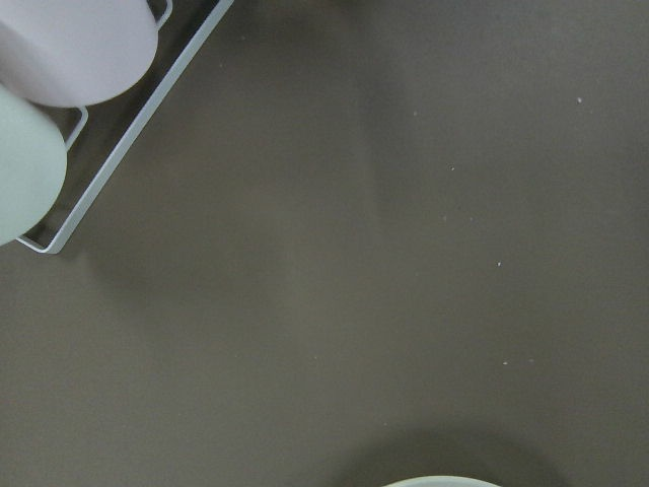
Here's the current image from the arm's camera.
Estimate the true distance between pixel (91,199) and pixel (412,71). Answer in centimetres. roughly 22.4 cm
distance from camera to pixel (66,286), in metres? Somewhere near 0.289 m.
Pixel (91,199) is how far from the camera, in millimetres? Its depth is about 292 mm.
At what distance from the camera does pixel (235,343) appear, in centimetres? It's about 29.6 cm away.
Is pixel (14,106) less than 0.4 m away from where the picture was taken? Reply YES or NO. YES
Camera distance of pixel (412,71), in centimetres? I'd say 32.1 cm.
